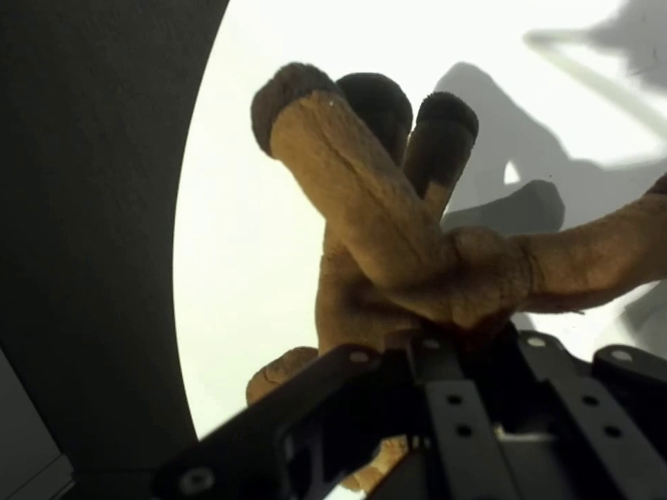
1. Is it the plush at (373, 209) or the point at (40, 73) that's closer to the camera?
plush at (373, 209)
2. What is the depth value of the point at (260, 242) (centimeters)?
38.2
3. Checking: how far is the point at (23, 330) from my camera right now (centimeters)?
185.1
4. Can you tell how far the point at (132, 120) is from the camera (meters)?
1.367
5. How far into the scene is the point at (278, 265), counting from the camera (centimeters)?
38.1
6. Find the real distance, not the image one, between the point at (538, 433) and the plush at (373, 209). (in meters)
0.063
